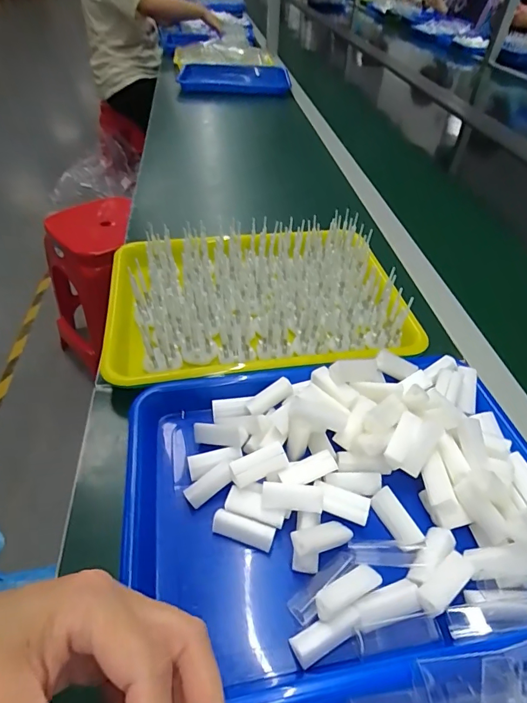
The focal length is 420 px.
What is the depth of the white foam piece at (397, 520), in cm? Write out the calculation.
Endpoints: (376, 492), (415, 545)
True span ~ 4.9 cm
Span in pixels = sqrt((415 - 376)**2 + (545 - 492)**2) = 66 px
Depth = focal length * true span / span in pixels = 420 * 4.9 / 66 = 31.2 cm
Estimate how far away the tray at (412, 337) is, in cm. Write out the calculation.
Endpoints: (108, 302), (428, 348)
True span ~ 37.7 cm
Span in pixels = sqrt((428 - 108)**2 + (348 - 302)**2) = 323 px
Depth = focal length * true span / span in pixels = 420 * 37.7 / 323 = 49.0 cm
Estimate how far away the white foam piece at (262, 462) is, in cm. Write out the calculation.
Endpoints: (231, 477), (285, 452)
True span ~ 4.7 cm
Span in pixels = sqrt((285 - 231)**2 + (477 - 452)**2) = 60 px
Depth = focal length * true span / span in pixels = 420 * 4.7 / 60 = 32.9 cm
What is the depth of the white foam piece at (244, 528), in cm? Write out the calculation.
Endpoints: (212, 520), (273, 542)
True span ~ 4.8 cm
Span in pixels = sqrt((273 - 212)**2 + (542 - 520)**2) = 65 px
Depth = focal length * true span / span in pixels = 420 * 4.8 / 65 = 31.0 cm
